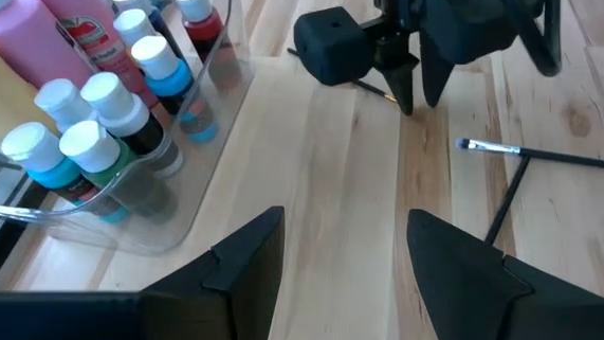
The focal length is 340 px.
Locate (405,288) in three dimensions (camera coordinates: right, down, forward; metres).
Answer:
(0.073, 0.084, 0.238)

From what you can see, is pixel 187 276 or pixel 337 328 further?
pixel 337 328

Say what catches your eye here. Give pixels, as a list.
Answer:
- tiny white-capped bottles (105, 125)

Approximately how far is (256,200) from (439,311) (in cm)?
22.3

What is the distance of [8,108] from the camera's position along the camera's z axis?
0.23 metres

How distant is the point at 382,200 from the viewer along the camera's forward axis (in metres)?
0.28

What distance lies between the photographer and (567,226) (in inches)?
9.53

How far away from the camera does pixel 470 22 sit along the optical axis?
0.18 metres

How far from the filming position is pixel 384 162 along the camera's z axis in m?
0.29

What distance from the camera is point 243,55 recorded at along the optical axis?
1.248 feet

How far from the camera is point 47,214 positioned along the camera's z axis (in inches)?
7.62

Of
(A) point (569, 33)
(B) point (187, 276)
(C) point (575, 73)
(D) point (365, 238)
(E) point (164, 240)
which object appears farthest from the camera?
(A) point (569, 33)

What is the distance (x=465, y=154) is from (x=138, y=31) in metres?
0.29

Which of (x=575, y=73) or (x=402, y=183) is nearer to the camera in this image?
(x=402, y=183)

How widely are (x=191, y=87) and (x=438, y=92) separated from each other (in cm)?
20.9

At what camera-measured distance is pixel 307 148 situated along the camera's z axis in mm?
314

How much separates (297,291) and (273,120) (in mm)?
165

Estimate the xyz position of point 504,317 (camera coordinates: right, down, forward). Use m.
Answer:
(0.036, 0.026, 0.059)
